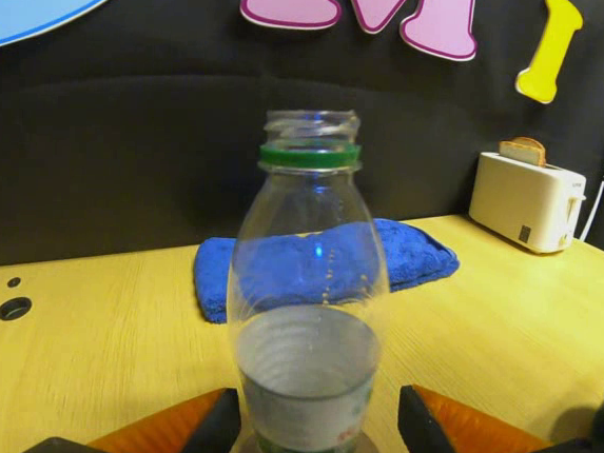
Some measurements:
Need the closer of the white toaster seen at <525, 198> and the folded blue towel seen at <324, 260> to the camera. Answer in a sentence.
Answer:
Between the white toaster seen at <525, 198> and the folded blue towel seen at <324, 260>, the one closer to the camera is the folded blue towel.
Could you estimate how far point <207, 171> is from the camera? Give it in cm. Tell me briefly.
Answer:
The depth at point <207, 171> is 40.3 cm.
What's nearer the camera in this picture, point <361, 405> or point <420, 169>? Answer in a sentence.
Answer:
For point <361, 405> versus point <420, 169>, closer to the camera is point <361, 405>.
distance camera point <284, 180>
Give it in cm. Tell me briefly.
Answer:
From the lens, point <284, 180> is about 10.2 cm away.
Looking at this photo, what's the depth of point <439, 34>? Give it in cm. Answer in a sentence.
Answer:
The distance between the camera and point <439, 34> comes out to 36.8 cm.
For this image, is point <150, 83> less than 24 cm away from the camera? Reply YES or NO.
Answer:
NO
